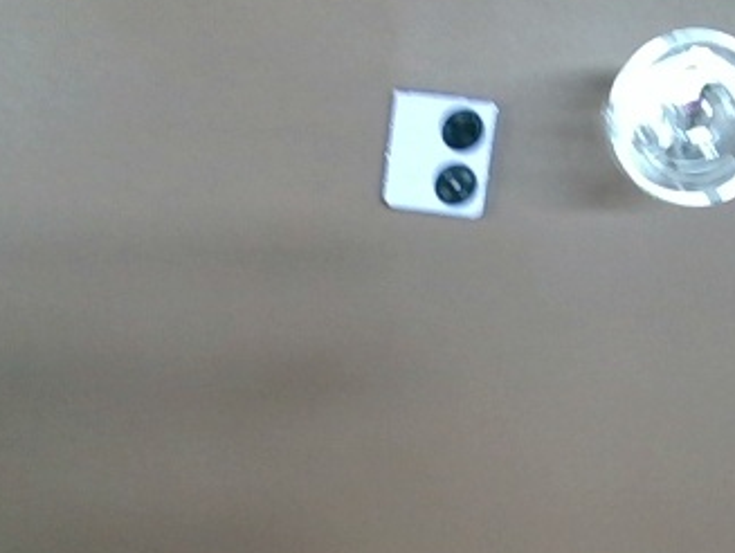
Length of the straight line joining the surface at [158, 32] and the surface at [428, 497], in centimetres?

approximately 41.5 cm

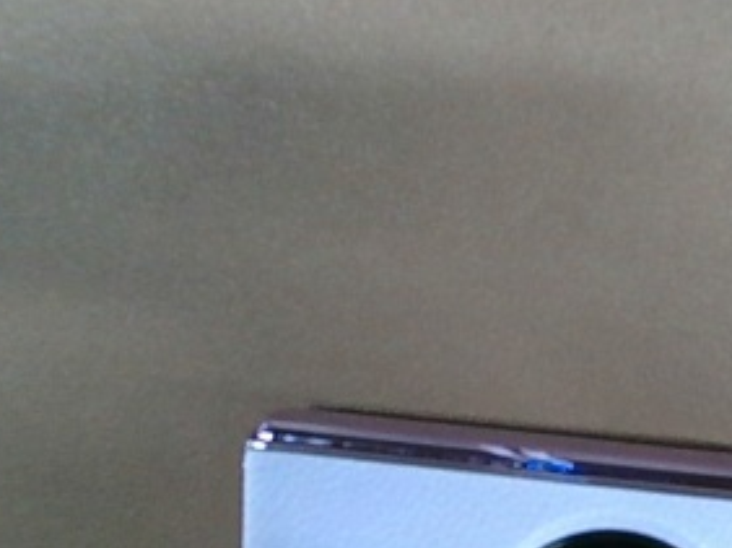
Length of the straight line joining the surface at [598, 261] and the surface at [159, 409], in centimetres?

approximately 6.8 cm

